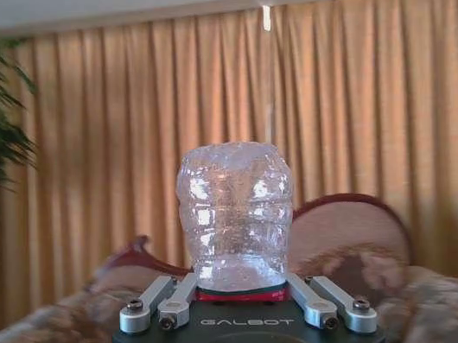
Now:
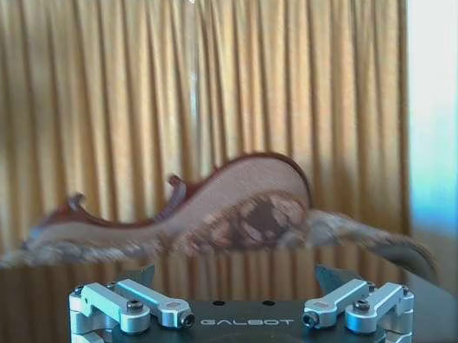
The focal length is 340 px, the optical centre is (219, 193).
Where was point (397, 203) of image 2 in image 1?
out of view
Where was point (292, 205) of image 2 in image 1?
[388, 261]
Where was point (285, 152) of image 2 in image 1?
[375, 192]
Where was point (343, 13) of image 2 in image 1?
[448, 27]
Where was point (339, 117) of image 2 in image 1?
[444, 150]
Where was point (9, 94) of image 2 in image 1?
[87, 132]
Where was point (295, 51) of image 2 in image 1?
[386, 75]
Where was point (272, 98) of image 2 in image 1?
[359, 129]
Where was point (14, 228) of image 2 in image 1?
[85, 263]
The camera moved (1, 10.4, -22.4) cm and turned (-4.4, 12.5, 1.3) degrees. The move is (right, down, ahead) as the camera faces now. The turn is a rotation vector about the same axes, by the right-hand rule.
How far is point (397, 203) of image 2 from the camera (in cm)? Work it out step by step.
In image 1: out of view, so can't triangulate
Estimated depth ≈ 266.0 cm
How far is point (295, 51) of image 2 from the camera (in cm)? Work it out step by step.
In image 1: (386, 75)
Lens distortion: small
Without the rotation = (386, 75) rotated by (4.4, -12.5, -1.3) degrees = (302, 52)
Shift in x = 302 − 295 = 7 px, too small to triangulate
Estimated depth ≈ 254.7 cm
